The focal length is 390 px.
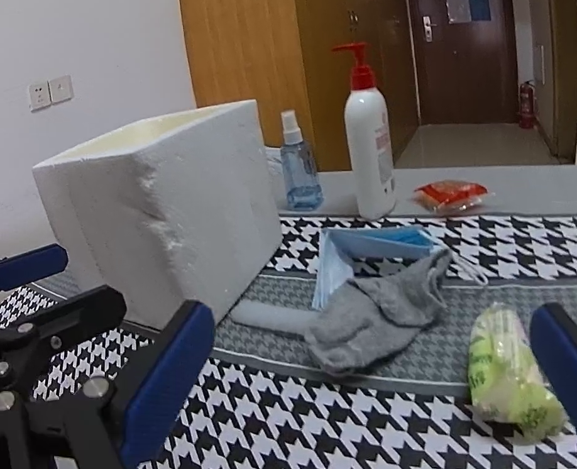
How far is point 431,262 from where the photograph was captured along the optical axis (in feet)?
0.891

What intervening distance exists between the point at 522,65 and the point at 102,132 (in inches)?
139.05

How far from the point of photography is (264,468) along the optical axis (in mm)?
193

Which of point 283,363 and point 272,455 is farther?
point 283,363

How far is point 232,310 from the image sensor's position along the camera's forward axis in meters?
0.329

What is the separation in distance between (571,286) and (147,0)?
5.619 feet

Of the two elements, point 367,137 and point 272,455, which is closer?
point 272,455

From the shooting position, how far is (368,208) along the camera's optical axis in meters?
0.428

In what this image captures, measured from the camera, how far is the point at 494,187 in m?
0.437

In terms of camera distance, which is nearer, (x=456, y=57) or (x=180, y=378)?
(x=180, y=378)

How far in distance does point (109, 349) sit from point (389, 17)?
9.778 ft

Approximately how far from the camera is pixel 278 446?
206mm

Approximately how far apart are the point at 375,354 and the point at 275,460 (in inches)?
3.64

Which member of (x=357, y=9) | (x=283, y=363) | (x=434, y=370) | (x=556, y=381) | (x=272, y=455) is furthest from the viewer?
(x=357, y=9)

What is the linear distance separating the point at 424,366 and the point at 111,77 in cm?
146.6

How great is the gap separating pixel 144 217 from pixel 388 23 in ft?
9.549

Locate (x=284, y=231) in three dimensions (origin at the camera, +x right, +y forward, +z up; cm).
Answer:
(-0.5, 46.2, 0.4)

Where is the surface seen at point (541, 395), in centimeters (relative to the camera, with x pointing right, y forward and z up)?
(12.0, 15.0, -8.5)

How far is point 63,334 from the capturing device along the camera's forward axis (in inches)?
5.03

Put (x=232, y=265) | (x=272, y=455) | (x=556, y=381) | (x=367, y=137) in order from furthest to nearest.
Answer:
(x=367, y=137) > (x=232, y=265) > (x=272, y=455) > (x=556, y=381)

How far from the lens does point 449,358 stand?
23.1 cm

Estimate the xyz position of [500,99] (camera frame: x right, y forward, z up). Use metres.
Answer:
(2.037, 3.173, 1.315)

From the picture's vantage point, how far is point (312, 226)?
458 millimetres
